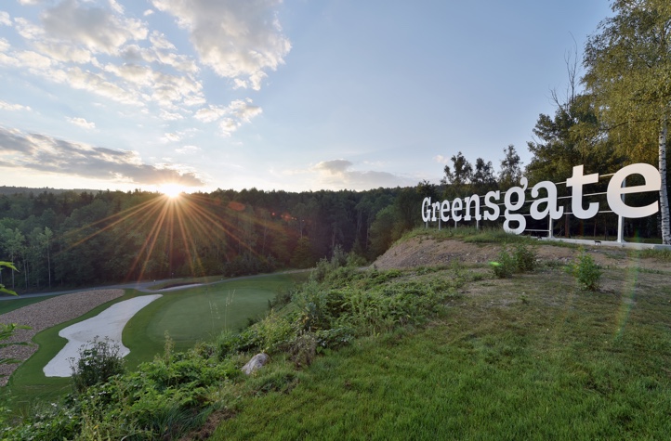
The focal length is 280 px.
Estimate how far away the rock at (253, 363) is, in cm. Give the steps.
Opposite edges: (243, 373), (267, 354)
True size ~ 38.9 cm
Size in the image = sqrt((267 - 243)**2 + (373 - 354)**2) = 31 px
Distance from the camera = focal length * true size / size in the image = 280 * 38.9 / 31 = 351.4 cm
